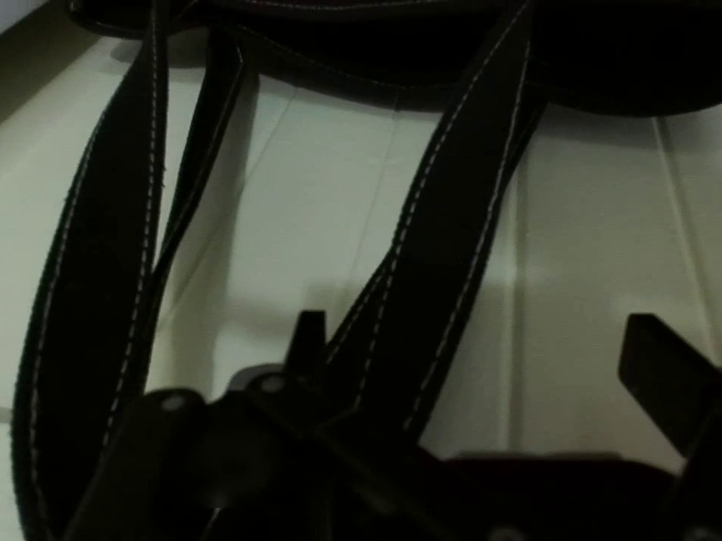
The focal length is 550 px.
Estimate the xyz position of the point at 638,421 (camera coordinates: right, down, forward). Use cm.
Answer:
(11.4, 6.2, 22.5)

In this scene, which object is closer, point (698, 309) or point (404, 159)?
point (698, 309)

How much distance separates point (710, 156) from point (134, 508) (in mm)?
359

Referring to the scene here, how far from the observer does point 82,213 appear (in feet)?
0.618

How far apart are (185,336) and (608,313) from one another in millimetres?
202

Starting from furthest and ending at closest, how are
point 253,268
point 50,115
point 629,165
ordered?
point 50,115, point 629,165, point 253,268

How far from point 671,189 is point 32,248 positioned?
361mm

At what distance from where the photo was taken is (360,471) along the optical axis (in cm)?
8.3

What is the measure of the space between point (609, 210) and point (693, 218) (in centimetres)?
4.2

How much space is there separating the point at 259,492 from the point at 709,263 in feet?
0.842

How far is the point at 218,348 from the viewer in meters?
0.260

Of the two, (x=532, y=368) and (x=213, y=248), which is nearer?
(x=532, y=368)

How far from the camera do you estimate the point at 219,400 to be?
118 mm

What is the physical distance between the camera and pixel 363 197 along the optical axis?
1.051 feet

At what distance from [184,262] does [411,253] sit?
159 mm

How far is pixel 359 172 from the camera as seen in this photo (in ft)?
1.102

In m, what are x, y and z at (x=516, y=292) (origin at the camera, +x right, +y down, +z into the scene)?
(0.077, 0.011, 0.271)

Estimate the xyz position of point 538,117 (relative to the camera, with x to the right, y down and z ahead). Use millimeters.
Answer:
(115, -99, 355)

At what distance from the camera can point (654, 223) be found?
0.296 metres

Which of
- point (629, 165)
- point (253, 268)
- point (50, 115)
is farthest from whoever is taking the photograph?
point (50, 115)

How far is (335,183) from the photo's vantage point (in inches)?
12.98

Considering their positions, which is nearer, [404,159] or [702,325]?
[702,325]

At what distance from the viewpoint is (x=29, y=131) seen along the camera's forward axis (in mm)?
390
